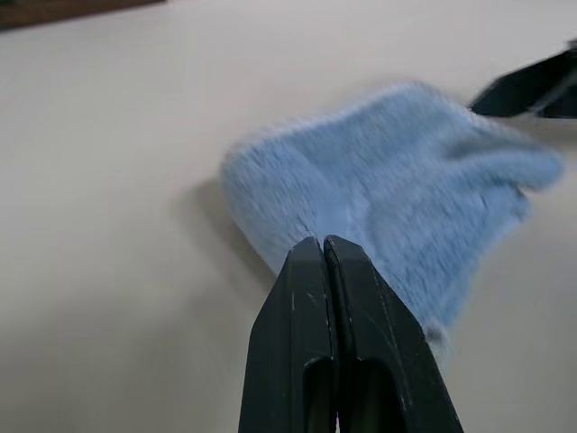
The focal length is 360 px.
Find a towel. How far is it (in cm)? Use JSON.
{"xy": [401, 173], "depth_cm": 18.7}
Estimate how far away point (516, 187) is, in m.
0.19
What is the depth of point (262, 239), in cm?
14.6
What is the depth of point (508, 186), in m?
0.18
